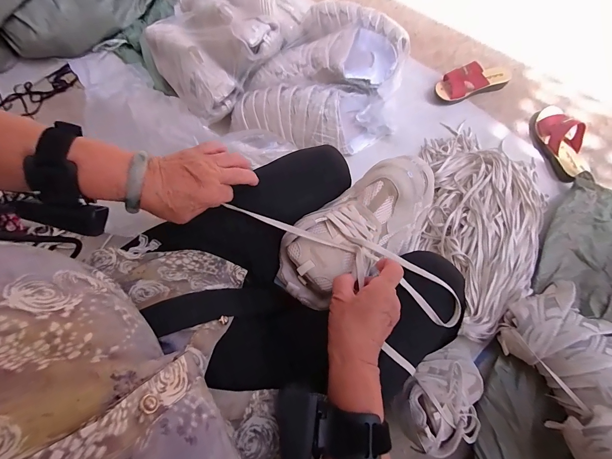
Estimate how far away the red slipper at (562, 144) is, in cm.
82.4
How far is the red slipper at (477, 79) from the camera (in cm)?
88.7
